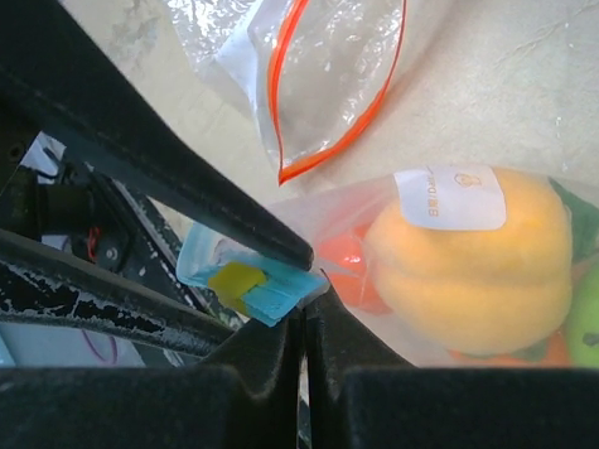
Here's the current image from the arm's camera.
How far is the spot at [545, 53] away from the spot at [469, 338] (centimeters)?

Approximately 18.6 cm

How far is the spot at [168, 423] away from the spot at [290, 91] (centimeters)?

Approximately 40.0 cm

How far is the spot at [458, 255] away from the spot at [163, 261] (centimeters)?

Approximately 40.7 cm

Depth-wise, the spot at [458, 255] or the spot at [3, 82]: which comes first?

The spot at [3, 82]

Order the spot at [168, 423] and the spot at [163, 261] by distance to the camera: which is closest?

The spot at [168, 423]

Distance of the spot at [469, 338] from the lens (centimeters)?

Approximately 19.3 cm

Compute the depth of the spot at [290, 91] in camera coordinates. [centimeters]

Approximately 41.3 cm

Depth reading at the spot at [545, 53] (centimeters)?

Approximately 28.3 cm

